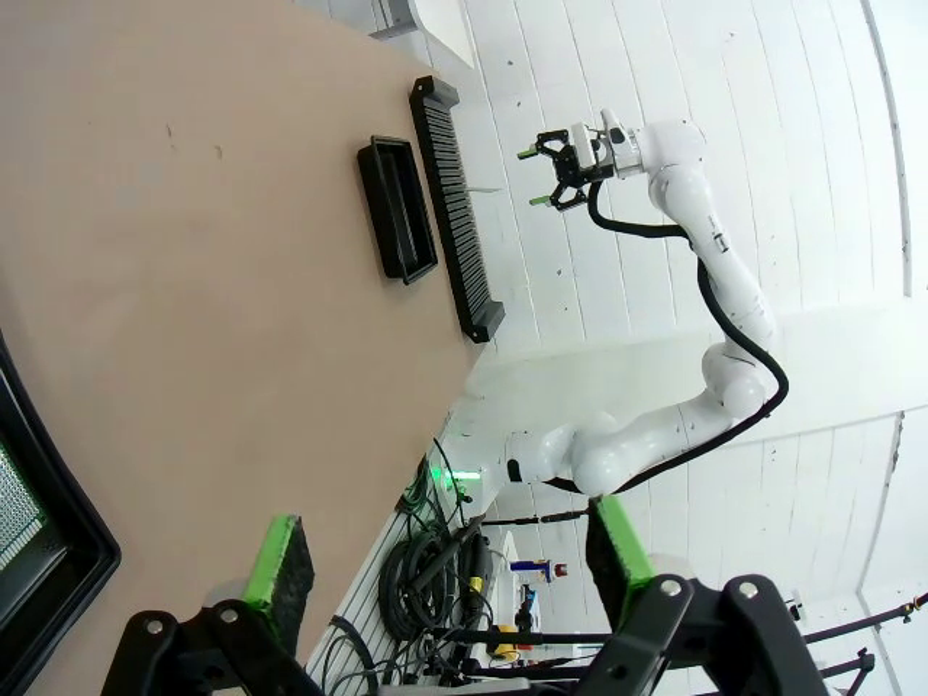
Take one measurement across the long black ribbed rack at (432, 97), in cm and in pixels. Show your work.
True size ≈ 47.7 cm
Edge pixels: (429, 77), (486, 341)
Size in pixels = sqrt((486 - 429)^2 + (341 - 77)^2) = 270 px
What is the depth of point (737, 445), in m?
2.065
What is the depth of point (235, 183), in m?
0.379
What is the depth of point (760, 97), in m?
1.647
